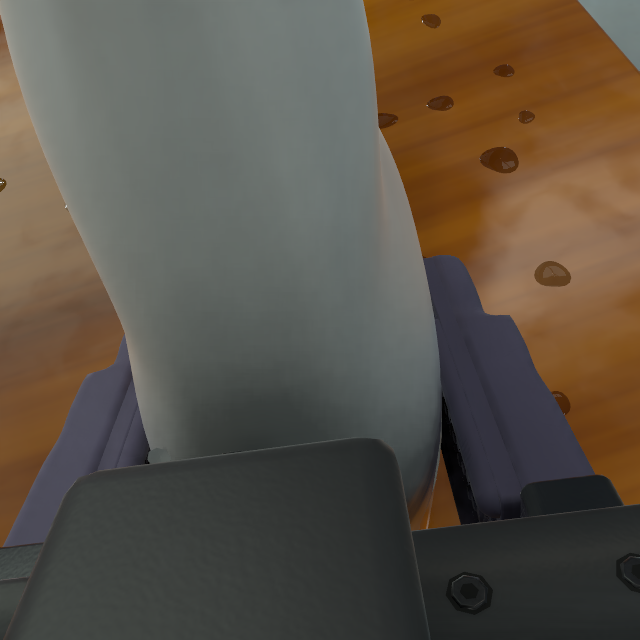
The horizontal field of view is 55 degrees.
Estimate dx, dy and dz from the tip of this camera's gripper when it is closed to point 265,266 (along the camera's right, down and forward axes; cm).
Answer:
(-0.2, -0.6, -9.3)

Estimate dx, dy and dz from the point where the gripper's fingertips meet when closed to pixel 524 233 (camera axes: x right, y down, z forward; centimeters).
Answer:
(10.1, -4.2, 13.0)

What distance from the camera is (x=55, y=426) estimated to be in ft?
0.90

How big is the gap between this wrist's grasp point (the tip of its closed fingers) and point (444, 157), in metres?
0.19

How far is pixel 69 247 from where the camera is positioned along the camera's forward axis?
0.32 meters

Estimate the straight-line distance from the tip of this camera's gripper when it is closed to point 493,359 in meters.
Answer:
0.06

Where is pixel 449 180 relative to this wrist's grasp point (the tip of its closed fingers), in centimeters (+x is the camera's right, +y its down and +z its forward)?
(7.0, -7.1, 15.1)

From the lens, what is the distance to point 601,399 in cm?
24.7

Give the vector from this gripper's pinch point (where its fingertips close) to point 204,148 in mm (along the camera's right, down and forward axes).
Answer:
(-7, -17, -100)

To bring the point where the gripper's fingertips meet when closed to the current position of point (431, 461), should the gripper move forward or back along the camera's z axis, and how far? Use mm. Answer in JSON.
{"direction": "back", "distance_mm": 54}

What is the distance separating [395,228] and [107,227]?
44 millimetres

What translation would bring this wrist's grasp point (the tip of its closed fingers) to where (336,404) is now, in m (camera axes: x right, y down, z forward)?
(0.006, 0.010, -0.080)

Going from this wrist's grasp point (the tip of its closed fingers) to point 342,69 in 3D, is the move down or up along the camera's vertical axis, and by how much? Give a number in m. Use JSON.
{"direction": "up", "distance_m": 0.026}

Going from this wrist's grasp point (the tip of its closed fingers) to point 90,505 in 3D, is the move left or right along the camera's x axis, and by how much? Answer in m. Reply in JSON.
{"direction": "left", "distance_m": 0.016}

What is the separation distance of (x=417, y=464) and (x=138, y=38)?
2.79 inches

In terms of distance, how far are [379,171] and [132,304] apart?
34 mm

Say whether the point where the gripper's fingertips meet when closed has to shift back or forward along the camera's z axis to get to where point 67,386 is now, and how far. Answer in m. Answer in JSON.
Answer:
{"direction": "forward", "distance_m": 0.125}

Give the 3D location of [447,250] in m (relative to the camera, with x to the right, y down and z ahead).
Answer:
(0.061, -0.033, 0.290)

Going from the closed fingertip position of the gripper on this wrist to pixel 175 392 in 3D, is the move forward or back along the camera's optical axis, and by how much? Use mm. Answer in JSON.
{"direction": "back", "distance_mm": 81}

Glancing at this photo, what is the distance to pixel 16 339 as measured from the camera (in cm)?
29.9
